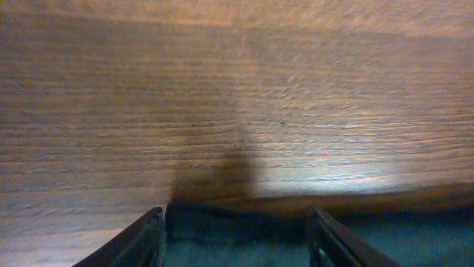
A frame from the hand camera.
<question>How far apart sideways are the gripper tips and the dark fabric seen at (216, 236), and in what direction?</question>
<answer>Left by 0.009 m.</answer>
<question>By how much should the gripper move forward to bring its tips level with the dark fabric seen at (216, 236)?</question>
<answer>0.008 m.</answer>
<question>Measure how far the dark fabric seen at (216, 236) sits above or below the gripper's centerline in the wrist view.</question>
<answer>Down by 0.019 m.</answer>
